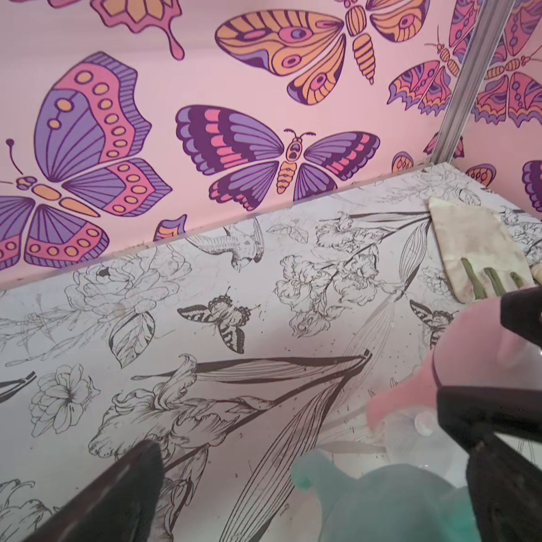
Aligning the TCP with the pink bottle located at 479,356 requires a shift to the right.
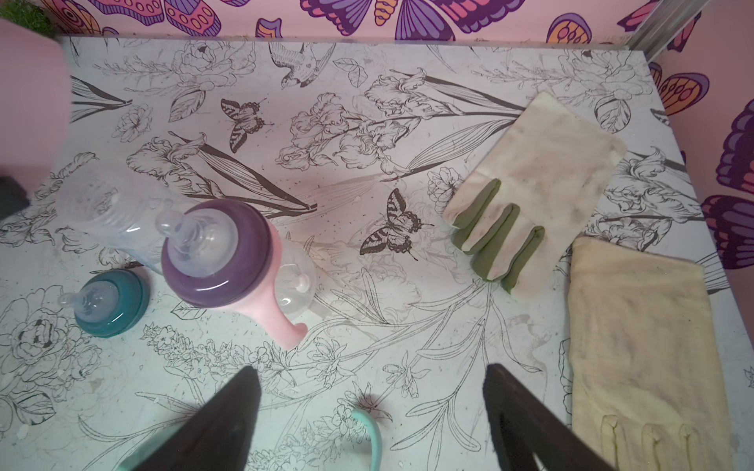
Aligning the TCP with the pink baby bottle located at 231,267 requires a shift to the left.
